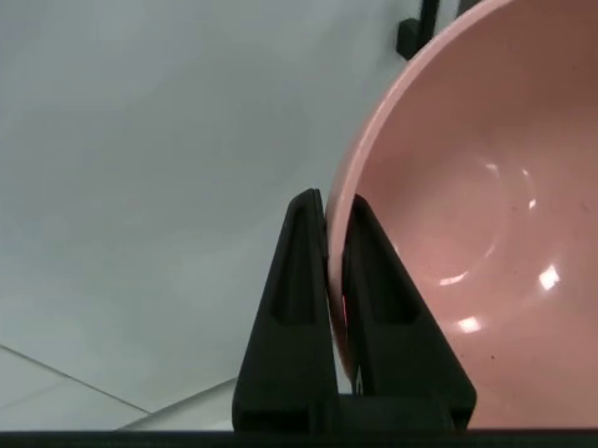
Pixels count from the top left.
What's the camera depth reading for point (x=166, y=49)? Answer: It's about 8.4 in away.
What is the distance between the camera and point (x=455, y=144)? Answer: It's 6.1 in away.
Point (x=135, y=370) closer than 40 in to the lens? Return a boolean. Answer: true
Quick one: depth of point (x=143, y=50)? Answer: Maybe 8.3 in.
